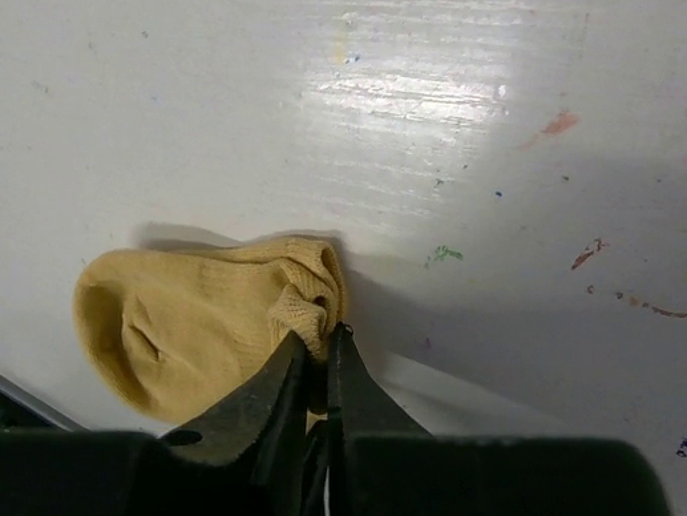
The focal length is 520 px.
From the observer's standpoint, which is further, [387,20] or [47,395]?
[47,395]

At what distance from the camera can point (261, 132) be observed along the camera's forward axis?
0.135 m

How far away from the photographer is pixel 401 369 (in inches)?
5.98

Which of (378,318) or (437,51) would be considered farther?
(378,318)

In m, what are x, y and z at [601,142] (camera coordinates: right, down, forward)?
(0.046, -0.021, 0.094)

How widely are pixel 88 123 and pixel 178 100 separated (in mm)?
47

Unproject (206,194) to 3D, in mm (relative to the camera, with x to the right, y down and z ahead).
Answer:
(-42, -19, 159)

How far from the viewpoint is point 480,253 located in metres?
0.119

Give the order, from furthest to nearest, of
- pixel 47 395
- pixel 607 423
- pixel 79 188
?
1. pixel 47 395
2. pixel 79 188
3. pixel 607 423

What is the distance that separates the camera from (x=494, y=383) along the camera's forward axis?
0.136 metres

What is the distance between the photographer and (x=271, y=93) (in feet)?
0.416

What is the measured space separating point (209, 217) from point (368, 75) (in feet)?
0.247

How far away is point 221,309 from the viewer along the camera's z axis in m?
0.169

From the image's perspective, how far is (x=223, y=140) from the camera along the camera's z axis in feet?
0.471

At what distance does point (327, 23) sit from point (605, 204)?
0.067m

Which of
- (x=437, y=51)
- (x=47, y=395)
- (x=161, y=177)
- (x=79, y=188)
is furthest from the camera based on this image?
(x=47, y=395)

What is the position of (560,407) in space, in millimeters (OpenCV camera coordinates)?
(54, 37, 128)

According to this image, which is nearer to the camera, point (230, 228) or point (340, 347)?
point (340, 347)

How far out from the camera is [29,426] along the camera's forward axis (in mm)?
387

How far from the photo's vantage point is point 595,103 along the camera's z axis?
0.091 metres

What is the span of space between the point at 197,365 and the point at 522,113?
0.456 ft

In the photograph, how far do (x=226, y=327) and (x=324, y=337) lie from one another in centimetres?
4.6

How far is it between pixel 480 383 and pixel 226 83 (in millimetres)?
102
